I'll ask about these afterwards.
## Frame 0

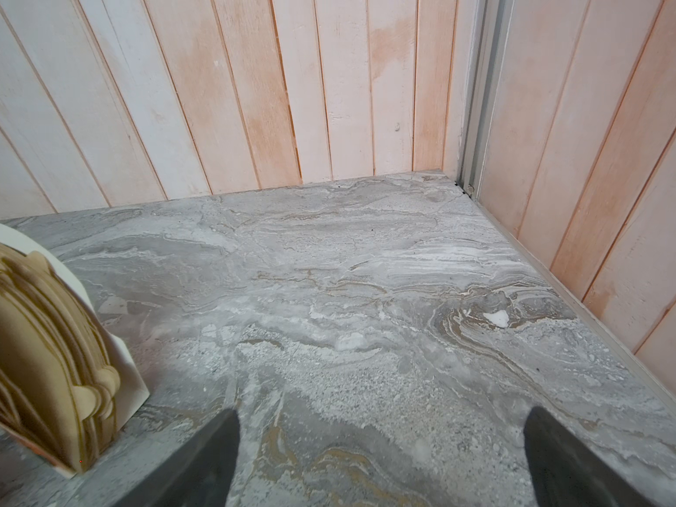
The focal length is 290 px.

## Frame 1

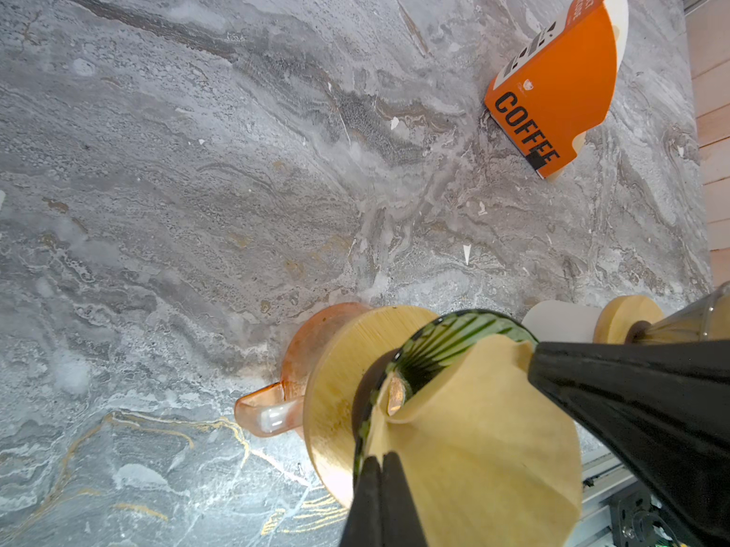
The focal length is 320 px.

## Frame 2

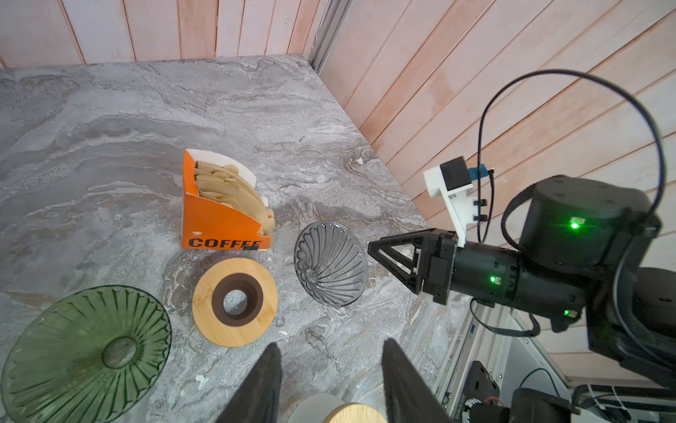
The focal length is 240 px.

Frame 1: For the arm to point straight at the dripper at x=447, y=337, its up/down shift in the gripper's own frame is 1.7 cm up.
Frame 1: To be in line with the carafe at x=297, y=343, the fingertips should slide 5.9 cm to the left.
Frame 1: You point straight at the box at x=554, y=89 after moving 16.4 cm to the right and 11.2 cm up.
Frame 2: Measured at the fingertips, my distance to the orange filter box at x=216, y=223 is 22.7 cm.
